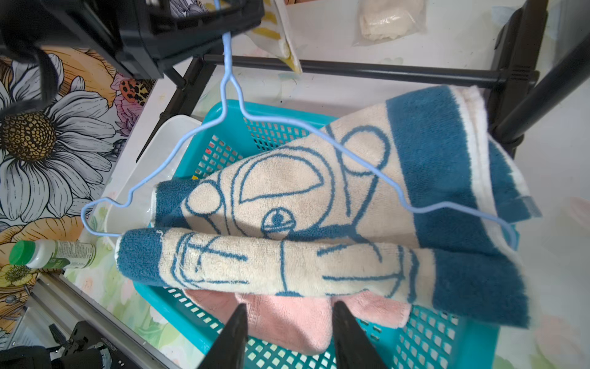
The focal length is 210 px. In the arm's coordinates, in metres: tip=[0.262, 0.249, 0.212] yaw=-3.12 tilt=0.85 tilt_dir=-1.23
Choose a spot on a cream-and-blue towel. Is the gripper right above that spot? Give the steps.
Cream-and-blue towel: pixel (292, 224)
Where the gripper would land: (324, 292)
Offset right in the picture: about -0.033 m
Offset up in the picture: about 0.056 m
Picture right, in the arm's axes = (cos(yaw), sin(yaw)) = (cos(-3.12), sin(-3.12)) = (-1.000, -0.022)
Picture up, in the arm's axes = (-sin(yaw), cos(yaw)) = (0.022, -1.000)
Move = offset right * picture right + offset up * picture up = -0.033 * (-1.000, -0.022) + 0.056 * (0.022, -1.000) = (0.034, -0.055) m
New position = tip + move = (0.262, 0.249) + (0.034, -0.055) = (0.296, 0.194) m
Length of the move = sqrt(0.034^2 + (-0.055)^2) = 0.065 m
Lined up (within 0.02 m)? 0.065 >= 0.02, so no
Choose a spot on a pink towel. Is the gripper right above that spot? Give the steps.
Pink towel: pixel (292, 322)
Where the gripper would land: (324, 292)
Offset right in the picture: about -0.053 m
Offset up in the picture: about -0.037 m
Picture right, in the arm's axes = (cos(yaw), sin(yaw)) = (cos(-3.12), sin(-3.12)) = (-1.000, -0.022)
Picture up, in the arm's axes = (-sin(yaw), cos(yaw)) = (0.022, -1.000)
Move = offset right * picture right + offset up * picture up = -0.053 * (-1.000, -0.022) + (-0.037) * (0.022, -1.000) = (0.052, 0.038) m
New position = tip + move = (0.262, 0.249) + (0.052, 0.038) = (0.314, 0.287) m
Length of the move = sqrt(0.052^2 + 0.038^2) = 0.064 m
Lined up (within 0.02 m)? 0.064 >= 0.02, so no
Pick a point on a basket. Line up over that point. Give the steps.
Basket: pixel (441, 341)
Where the gripper would land: (324, 292)
Offset right in the picture: about 0.085 m
Offset up in the picture: about -0.034 m
Picture right, in the arm's axes = (cos(yaw), sin(yaw)) = (cos(-3.12), sin(-3.12)) = (-1.000, -0.022)
Picture up, in the arm's axes = (-sin(yaw), cos(yaw)) = (0.022, -1.000)
Move = offset right * picture right + offset up * picture up = 0.085 * (-1.000, -0.022) + (-0.034) * (0.022, -1.000) = (-0.086, 0.032) m
New position = tip + move = (0.262, 0.249) + (-0.086, 0.032) = (0.176, 0.281) m
Length of the move = sqrt((-0.086)^2 + 0.032^2) = 0.092 m
Lined up already (within 0.02 m)? 0.092 >= 0.02, so no
